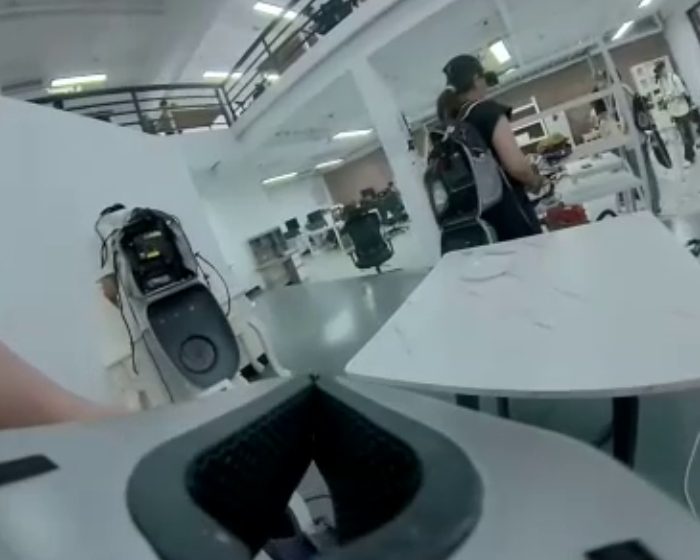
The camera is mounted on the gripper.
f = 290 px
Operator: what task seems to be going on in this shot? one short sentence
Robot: No clear manipulation task is visible; the gripper isn't visibly holding anything, and a person stands at a work area beyond the table.
Operator: Pick the nearer of the spot at (302, 45) and the spot at (188, 196). Reply in plain English.
Robot: Between the spot at (302, 45) and the spot at (188, 196), the one that comes first in depth is the spot at (188, 196).
Operator: Now find how far the table located at (576, 321) is from the spot at (367, 257). No need to be exact. Reply in plain English.
Robot: Between the spot at (367, 257) and the table located at (576, 321), the distance is 3.7 metres.
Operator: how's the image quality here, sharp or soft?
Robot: Soft and a bit blurry
Operator: Compute the depth of the spot at (560, 196) in camera coordinates. No need to be exact. Reply in plain English.
Robot: The camera sees the spot at (560, 196) at a depth of 2.3 metres.
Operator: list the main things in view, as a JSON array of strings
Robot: ["person wearing a cap and backpack", "marble-patterned white tabletop", "black office chair", "grey and black device with cables", "upper-level railing", "ceiling lights", "shelving"]
Operator: I'm trying to figure out if the table located at (576, 321) or the spot at (367, 257) is closer to the camera. Which? Reply in plain English.
Robot: Comparing the table located at (576, 321) with the spot at (367, 257), the nearer to the camera is the table located at (576, 321).
